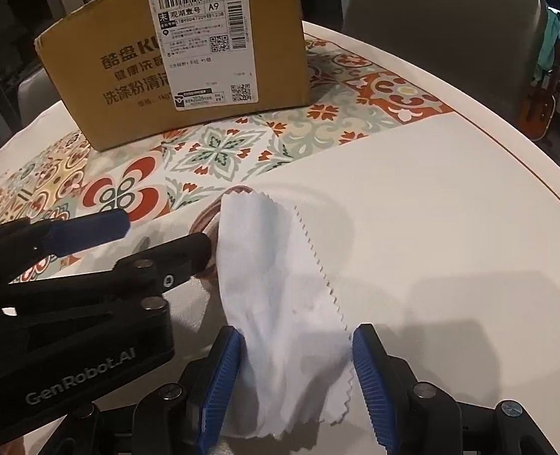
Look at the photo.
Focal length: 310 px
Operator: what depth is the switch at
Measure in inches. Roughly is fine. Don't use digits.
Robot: Can't see any switch
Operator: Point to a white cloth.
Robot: x=286, y=308
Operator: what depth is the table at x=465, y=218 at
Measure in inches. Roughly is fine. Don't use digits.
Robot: Six inches
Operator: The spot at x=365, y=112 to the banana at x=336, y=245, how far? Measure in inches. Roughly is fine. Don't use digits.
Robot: Can't see any banana
